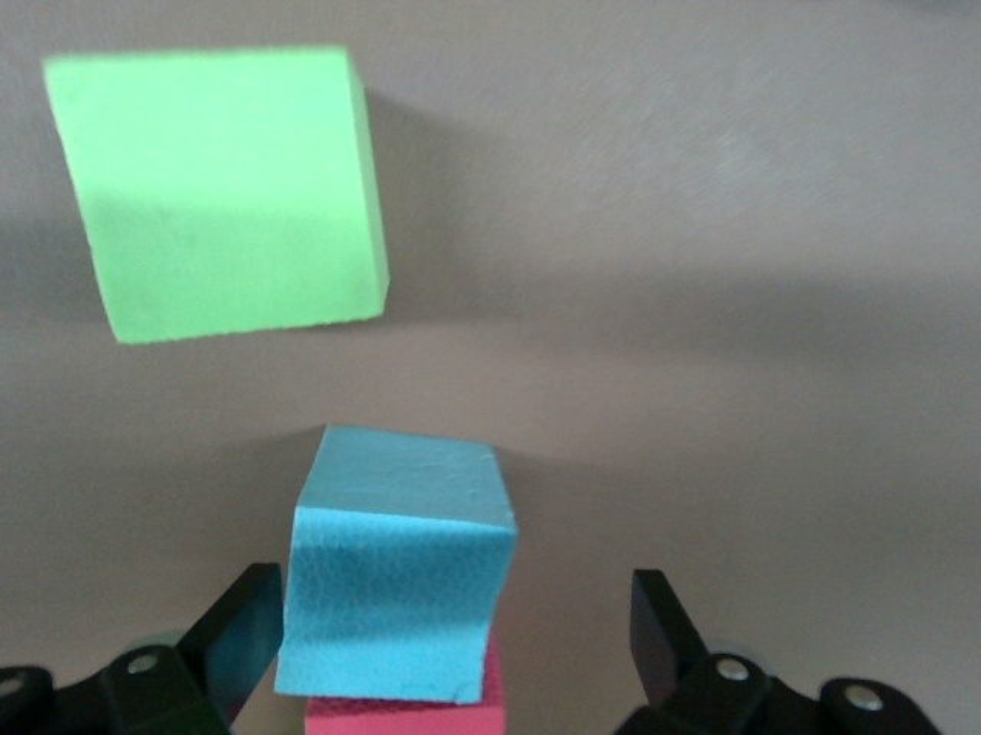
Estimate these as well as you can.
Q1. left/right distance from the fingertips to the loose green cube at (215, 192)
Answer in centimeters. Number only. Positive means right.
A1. -4.9

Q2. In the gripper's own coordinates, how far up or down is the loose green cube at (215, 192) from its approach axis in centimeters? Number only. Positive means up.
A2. 10.4

